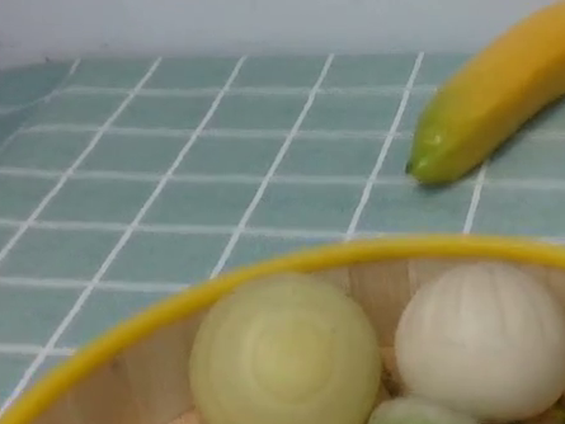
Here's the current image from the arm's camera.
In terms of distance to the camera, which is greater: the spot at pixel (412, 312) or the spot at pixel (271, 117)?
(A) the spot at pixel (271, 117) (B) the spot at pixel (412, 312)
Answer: A
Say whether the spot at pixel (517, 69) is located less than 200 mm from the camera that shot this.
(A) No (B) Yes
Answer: A
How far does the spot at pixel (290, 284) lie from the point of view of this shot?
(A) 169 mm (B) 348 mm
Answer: B
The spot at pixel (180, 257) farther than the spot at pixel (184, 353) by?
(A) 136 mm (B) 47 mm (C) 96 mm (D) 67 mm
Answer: C
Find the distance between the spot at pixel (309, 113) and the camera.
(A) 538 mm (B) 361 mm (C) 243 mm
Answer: A
